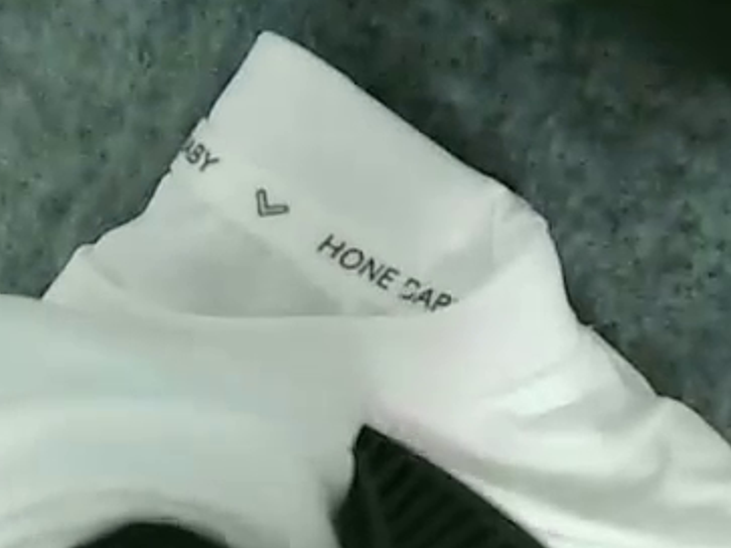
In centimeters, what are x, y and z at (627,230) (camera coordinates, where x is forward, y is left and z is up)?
(16.9, -4.8, 0.8)

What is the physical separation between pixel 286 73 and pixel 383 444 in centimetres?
6.2

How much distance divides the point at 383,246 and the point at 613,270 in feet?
0.170

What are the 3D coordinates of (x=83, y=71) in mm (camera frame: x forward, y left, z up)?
(169, 52, 38)

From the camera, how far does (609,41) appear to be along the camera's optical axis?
0.165m

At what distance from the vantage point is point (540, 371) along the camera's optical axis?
0.132 metres

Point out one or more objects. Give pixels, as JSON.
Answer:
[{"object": "printed neck band", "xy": [339, 224]}]

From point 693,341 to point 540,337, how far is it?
5.3 centimetres

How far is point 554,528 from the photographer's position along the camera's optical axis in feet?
0.429

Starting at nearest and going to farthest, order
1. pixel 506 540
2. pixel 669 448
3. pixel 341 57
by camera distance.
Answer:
1. pixel 506 540
2. pixel 669 448
3. pixel 341 57

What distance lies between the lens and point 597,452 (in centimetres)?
13.2

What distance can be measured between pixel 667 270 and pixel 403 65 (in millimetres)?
62

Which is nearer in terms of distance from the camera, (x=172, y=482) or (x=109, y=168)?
(x=172, y=482)

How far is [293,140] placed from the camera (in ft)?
0.476

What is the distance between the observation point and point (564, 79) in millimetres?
166

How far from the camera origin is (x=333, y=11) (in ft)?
0.546

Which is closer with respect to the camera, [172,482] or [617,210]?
[172,482]

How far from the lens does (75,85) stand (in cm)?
17.0
